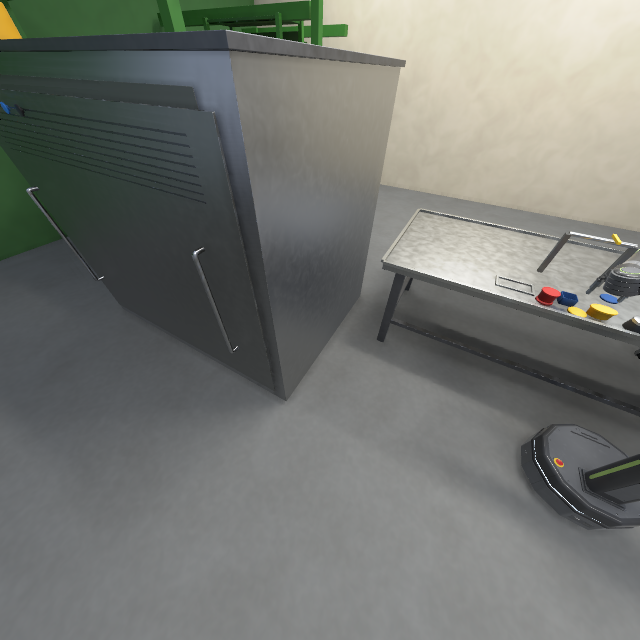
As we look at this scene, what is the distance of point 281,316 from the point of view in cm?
133.6

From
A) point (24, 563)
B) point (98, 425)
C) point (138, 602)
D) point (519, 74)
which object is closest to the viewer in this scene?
point (138, 602)

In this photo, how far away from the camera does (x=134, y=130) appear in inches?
35.10

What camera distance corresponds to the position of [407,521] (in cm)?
141.6

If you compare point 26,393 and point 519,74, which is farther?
point 519,74

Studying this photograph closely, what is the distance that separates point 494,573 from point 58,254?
5.395m

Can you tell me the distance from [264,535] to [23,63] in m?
2.439

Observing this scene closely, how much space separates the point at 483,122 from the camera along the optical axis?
4.314m

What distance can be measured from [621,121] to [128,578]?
7.284 meters

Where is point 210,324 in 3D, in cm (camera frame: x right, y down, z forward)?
(-73.9, 3.0, 165.3)

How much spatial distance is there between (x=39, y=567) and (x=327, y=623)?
1486 mm

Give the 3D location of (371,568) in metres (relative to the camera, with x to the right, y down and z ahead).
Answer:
(0.269, 1.297, 1.278)

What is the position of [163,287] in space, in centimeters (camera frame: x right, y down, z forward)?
(-105.9, -22.0, 165.6)

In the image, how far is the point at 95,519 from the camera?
139.3 centimetres

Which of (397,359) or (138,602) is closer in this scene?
(138,602)

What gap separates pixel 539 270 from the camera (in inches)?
67.45

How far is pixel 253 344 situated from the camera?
4.973 feet

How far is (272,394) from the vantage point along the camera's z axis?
195.5 cm

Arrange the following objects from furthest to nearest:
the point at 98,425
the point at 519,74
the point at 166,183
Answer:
the point at 519,74 > the point at 98,425 > the point at 166,183

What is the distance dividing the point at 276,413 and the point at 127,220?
5.011ft

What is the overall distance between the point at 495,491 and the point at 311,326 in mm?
1568

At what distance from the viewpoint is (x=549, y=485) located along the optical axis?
1411 millimetres

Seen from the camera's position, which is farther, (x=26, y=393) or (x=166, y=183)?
(x=26, y=393)
